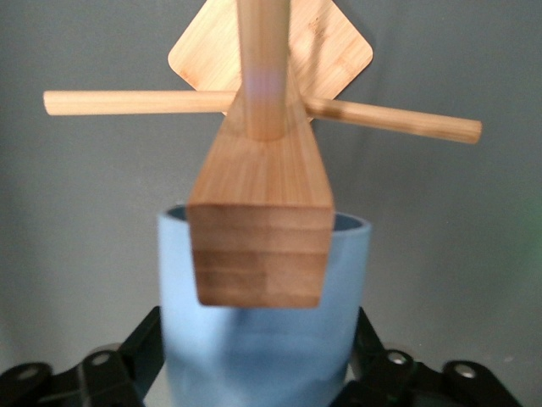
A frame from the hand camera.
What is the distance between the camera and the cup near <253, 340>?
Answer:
Relative to the camera, the cup near <253, 340> sits at a depth of 0.10 metres.
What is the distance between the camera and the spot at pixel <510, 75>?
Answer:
Relative to the camera, the spot at pixel <510, 75> sits at a depth of 0.35 metres.
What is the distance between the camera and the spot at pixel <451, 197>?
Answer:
Relative to the camera, the spot at pixel <451, 197> sits at a depth of 0.43 metres.
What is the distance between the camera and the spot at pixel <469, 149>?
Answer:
Relative to the camera, the spot at pixel <469, 149> sits at a depth of 0.40 metres.
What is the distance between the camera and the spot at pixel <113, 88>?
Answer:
Relative to the camera, the spot at pixel <113, 88> sits at a depth of 0.37 metres.
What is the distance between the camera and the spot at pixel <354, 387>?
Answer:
Relative to the camera, the spot at pixel <354, 387> sits at a depth of 0.09 metres.
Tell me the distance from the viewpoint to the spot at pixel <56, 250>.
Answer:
The image puts the spot at pixel <56, 250> at a depth of 0.49 metres.
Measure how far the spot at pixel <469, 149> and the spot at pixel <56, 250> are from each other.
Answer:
The straight-line distance between the spot at pixel <469, 149> and the spot at pixel <56, 250> is 0.59 metres.
